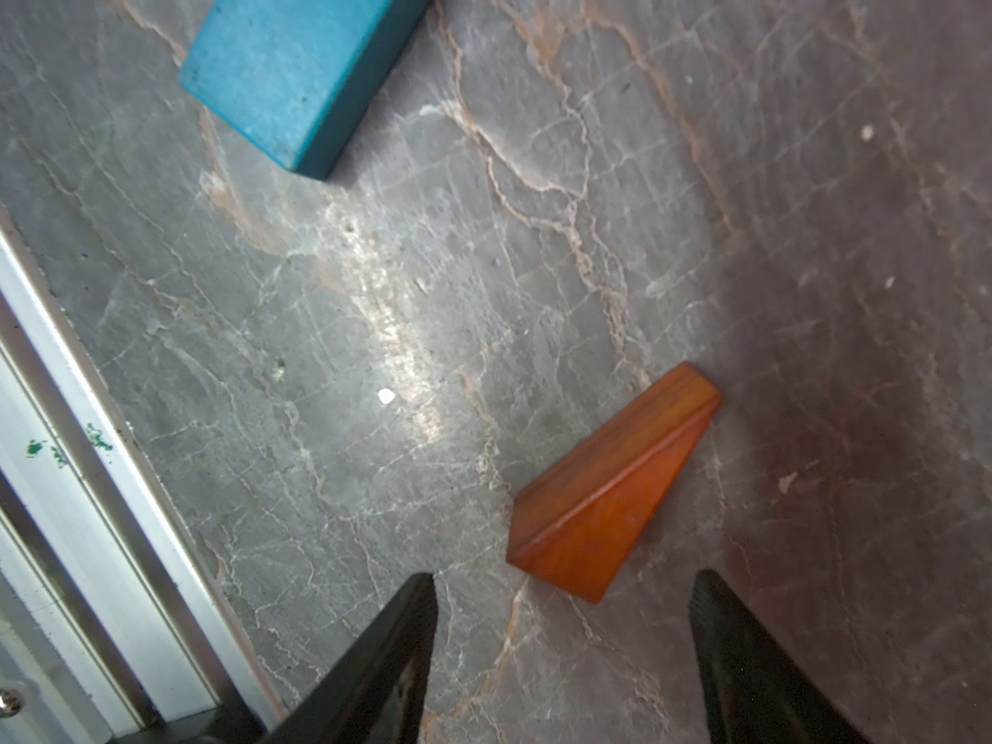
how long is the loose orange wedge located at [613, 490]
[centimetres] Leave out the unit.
6.2
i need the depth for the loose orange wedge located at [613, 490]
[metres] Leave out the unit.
0.098
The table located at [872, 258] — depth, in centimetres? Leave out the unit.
11.7
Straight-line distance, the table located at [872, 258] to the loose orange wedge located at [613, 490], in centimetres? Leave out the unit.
9.5
